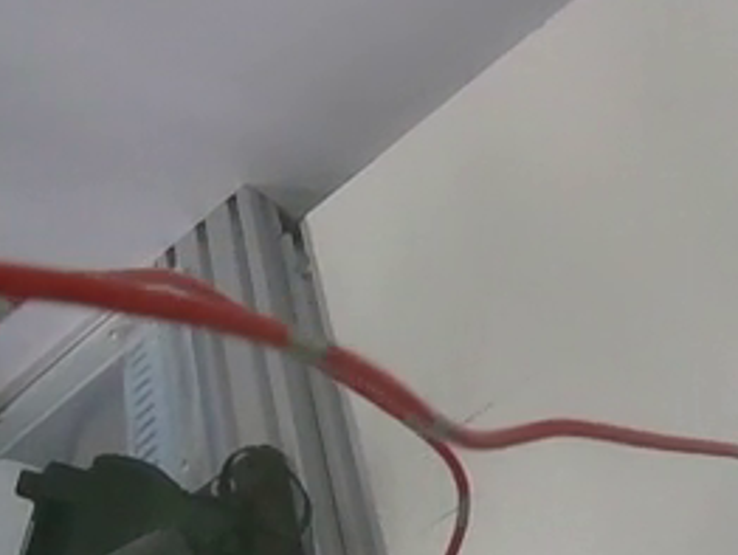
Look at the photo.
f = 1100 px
<question>Tell me if point (215, 356) is farther away than point (446, 271). True or false?</question>
<answer>true</answer>
<question>Nearer to camera: point (246, 153), or point (271, 494)?</question>
<answer>point (271, 494)</answer>
<question>What's the distance from my viewpoint to point (207, 161)?</question>
<answer>approximately 28.7 inches</answer>
<question>Which sits further from the lens, point (328, 131) or point (609, 421)?</question>
<answer>point (328, 131)</answer>
